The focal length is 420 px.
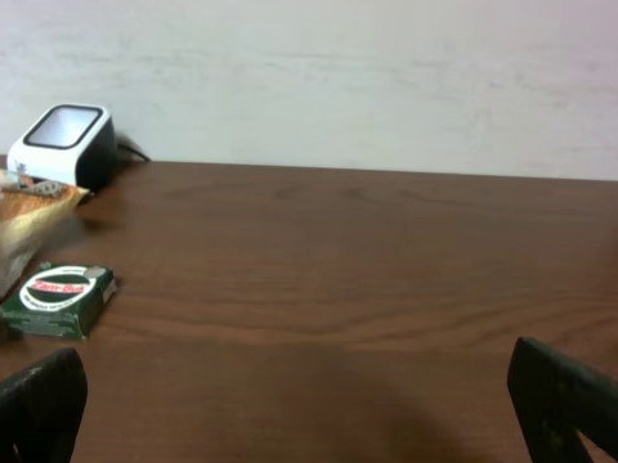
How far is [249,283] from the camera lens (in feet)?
1.257

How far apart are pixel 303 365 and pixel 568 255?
333 millimetres

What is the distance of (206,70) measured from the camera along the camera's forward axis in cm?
54.3

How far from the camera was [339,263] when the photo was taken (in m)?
0.420

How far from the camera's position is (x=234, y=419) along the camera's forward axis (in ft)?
0.870

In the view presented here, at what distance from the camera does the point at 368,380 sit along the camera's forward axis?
301mm

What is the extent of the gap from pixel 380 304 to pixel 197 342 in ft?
0.525

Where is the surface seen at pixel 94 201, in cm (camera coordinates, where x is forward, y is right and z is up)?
(49.2, -26.0, 3.7)

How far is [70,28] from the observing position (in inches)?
20.02

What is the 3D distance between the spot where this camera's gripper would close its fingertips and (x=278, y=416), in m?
0.195

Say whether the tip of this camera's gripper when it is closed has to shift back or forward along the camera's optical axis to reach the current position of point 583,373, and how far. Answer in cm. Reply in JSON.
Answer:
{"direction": "back", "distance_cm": 1.8}

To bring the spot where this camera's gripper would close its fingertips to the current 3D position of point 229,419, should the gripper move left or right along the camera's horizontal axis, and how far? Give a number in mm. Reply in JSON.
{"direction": "left", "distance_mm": 46}

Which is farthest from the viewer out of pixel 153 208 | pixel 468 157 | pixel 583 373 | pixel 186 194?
pixel 468 157

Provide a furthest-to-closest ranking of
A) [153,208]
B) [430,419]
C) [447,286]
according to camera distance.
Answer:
1. [153,208]
2. [447,286]
3. [430,419]

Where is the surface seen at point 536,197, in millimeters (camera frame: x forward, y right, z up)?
(585, 310, 47)

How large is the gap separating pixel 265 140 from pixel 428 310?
0.344 m

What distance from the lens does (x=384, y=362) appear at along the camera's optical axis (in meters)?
0.317

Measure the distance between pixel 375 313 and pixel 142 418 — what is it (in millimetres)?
199

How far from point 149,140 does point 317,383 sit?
0.445m

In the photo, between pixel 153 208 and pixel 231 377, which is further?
pixel 153 208

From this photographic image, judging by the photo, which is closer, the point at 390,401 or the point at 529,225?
the point at 390,401

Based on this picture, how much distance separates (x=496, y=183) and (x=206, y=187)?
16.26 inches

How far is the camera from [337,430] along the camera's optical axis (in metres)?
0.266

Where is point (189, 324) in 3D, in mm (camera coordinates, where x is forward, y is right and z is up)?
(332, -96, -75)

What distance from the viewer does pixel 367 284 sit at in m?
0.395

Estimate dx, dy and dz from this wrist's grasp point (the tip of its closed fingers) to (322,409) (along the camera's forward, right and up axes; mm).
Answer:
(183, 14, -84)
